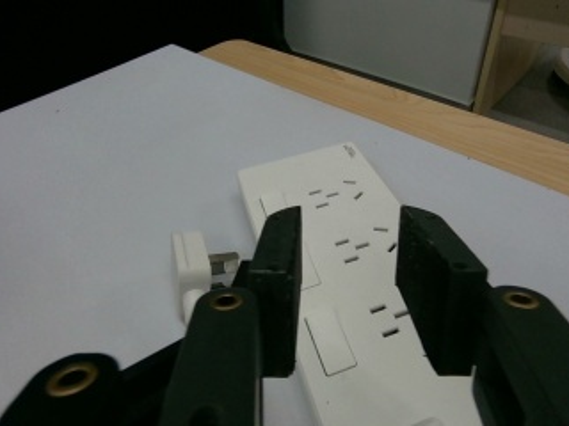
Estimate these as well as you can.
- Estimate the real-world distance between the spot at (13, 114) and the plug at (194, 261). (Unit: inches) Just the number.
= 13.3
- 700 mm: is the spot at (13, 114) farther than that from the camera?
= No.
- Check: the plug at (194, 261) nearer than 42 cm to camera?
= Yes.
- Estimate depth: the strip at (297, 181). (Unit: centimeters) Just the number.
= 24.7
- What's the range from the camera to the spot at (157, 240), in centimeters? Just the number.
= 26.1
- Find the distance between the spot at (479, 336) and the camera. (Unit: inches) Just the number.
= 2.8
